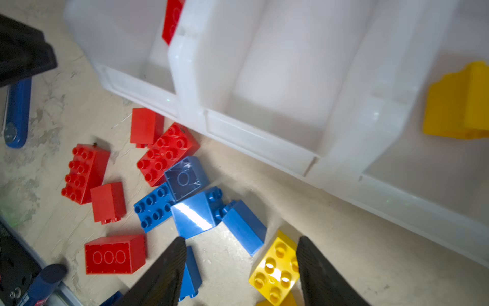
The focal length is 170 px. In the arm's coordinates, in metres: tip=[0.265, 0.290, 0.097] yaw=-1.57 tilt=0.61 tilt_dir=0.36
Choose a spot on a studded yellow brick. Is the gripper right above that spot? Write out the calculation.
Studded yellow brick: pixel (275, 267)
Spot straight below the gripper: (259, 211)
Gap right in the picture ≈ 0.015 m
Gap up in the picture ≈ -0.039 m
Picture right, in the arm's axes = (cos(yaw), sin(yaw)) = (cos(-1.57), sin(-1.57)) = (0.001, -1.000)
Picture up, in the arm's axes = (-sin(yaw), cos(yaw)) = (1.000, 0.001)
Move = gap right · picture right + gap up · picture up = 0.015 · (0.001, -1.000) + (-0.039) · (1.000, 0.001) = (-0.039, -0.015) m
New position = tip + move = (0.265, 0.290) + (-0.039, -0.015) = (0.226, 0.275) m
Distance to move = √((-0.039)² + (-0.015)²) = 0.042 m
Lined up (within 0.02 m)? 0.042 ≥ 0.02, so no
